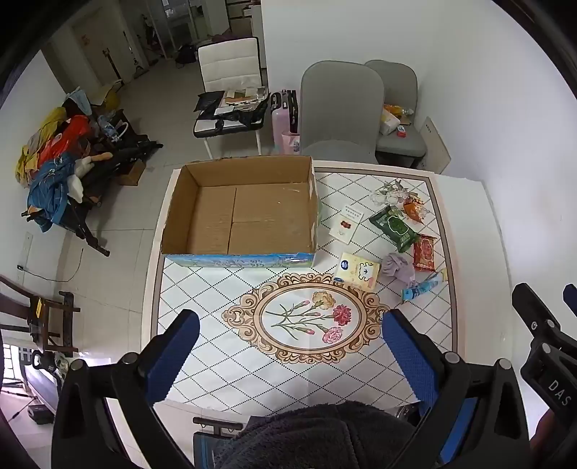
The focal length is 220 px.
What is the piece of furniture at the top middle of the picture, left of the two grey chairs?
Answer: It is a white chair with papers and dark items piled on its seat.
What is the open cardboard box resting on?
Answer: The table with the patterned cover
What's farther from the viewpoint: the surface at 470,236 or the surface at 162,200?
Answer: The surface at 162,200
Report the point-to-point distance between the open cardboard box at 240,209 and the flower medallion at 307,318. Give it in cm.
Answer: 32.7 cm
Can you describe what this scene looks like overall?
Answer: A table with a white, diamond-patterned cover stands in a white-walled room, seen from above. Various items are on it, with chairs behind it and a pile of clothes off to the left. Black gripper parts show along the bottom and right edges of the picture.
How far does the camera sit from the surface at 432,286, in cm?
Answer: 47.7 cm
Could you estimate how far the flower medallion at 307,318 is from the camera, in cm?
Answer: 48.7 cm
